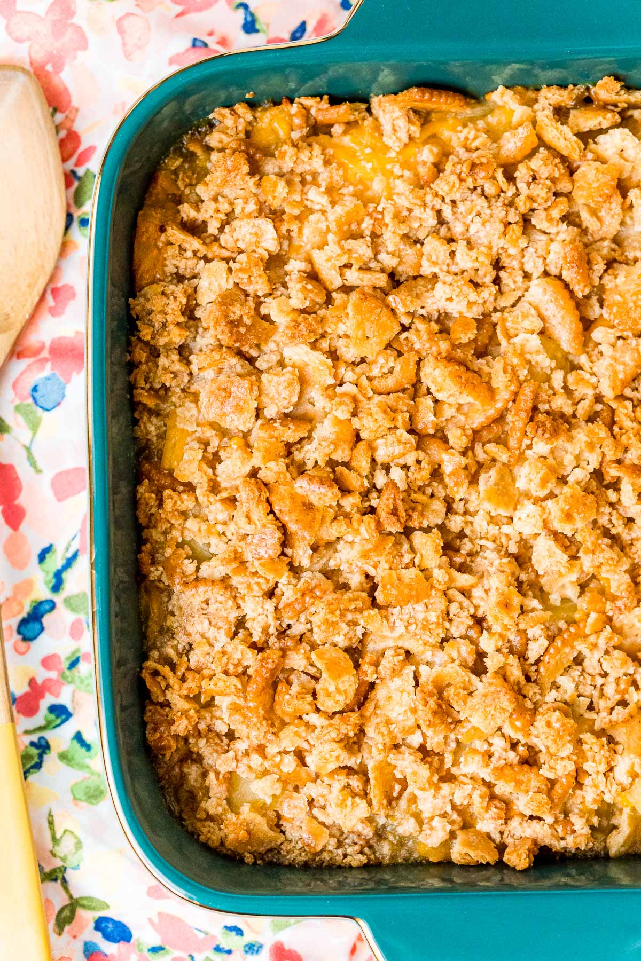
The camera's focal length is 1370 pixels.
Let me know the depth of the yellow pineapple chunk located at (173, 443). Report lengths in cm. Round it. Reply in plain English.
The z-distance from the camera to the yellow pineapple chunk located at (173, 443) is 39 cm.
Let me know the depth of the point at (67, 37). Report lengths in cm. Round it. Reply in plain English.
The z-distance from the camera to the point at (67, 37) is 42 cm.
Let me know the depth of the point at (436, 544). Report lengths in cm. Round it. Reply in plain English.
The z-distance from the camera to the point at (436, 544) is 38 cm.
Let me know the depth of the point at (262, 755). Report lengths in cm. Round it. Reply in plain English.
The z-distance from the camera to the point at (262, 755) is 38 cm.
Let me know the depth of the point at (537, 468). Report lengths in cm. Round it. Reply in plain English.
The z-distance from the camera to the point at (537, 468) is 38 cm.
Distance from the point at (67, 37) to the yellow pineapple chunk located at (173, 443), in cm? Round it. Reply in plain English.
The point at (67, 37) lies at a distance from the yellow pineapple chunk located at (173, 443) of about 13 cm.
